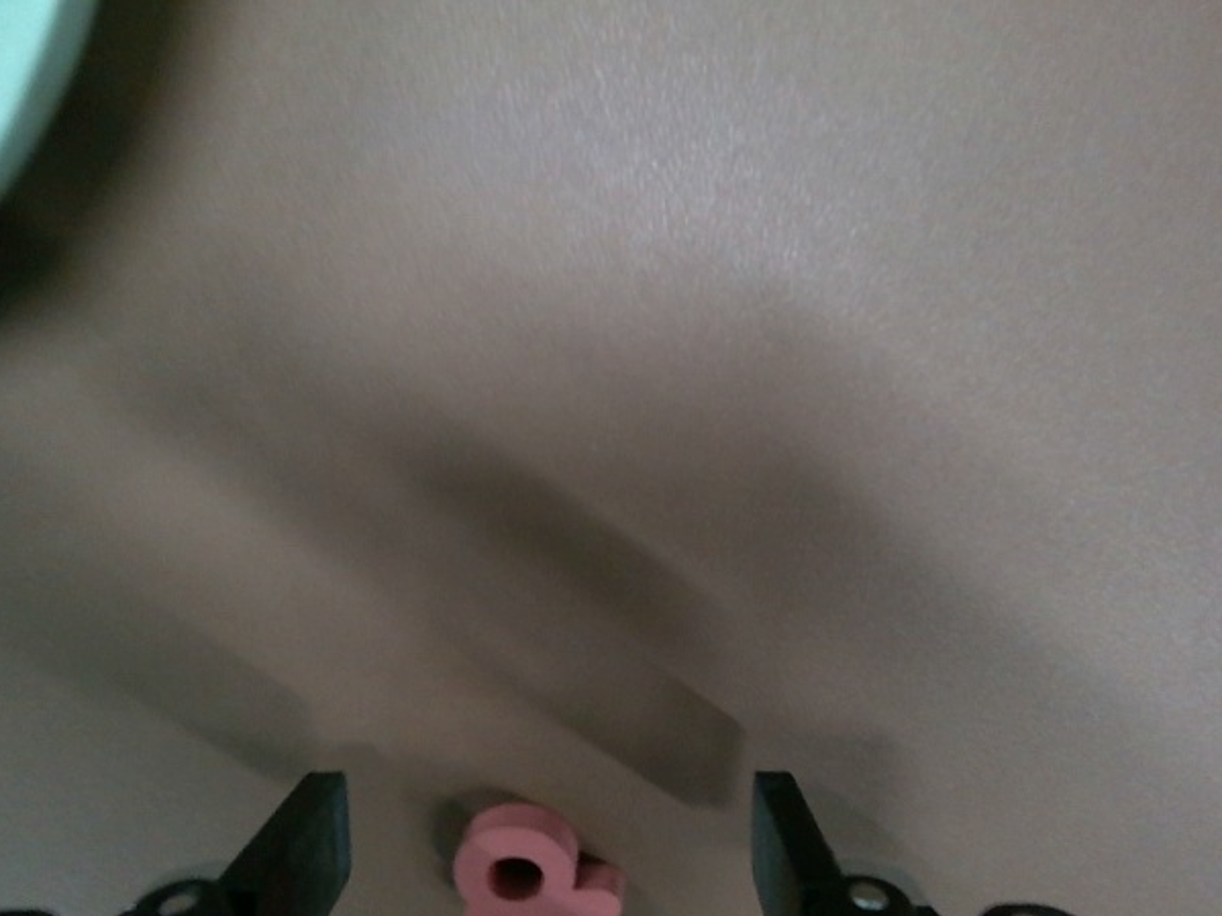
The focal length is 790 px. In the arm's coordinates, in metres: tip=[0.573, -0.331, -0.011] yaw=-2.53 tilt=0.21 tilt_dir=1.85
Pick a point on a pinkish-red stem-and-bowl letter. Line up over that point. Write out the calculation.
Pinkish-red stem-and-bowl letter: at (533, 874)
Going straight down, the gripper lands at: (550, 797)
Offset right in the image ≈ -0.004 m
Offset up in the image ≈ -0.018 m
Image right, in the arm's axes = (cos(yaw), sin(yaw)) = (cos(-2.53), sin(-2.53)) = (-0.819, -0.574)
Image up, in the arm's axes = (-sin(yaw), cos(yaw)) = (0.574, -0.819)
Move = offset right × image right + offset up × image up = -0.004 × (-0.819, -0.574) + (-0.018) × (0.574, -0.819) = (-0.007, 0.017) m
Goal = tip + move = (0.573, -0.331) + (-0.007, 0.017) = (0.566, -0.314) m
Distance to move = √((-0.007)² + 0.017²) = 0.018 m
Lined up before moving (within 0.02 m)? 0.018 < 0.02, so yes
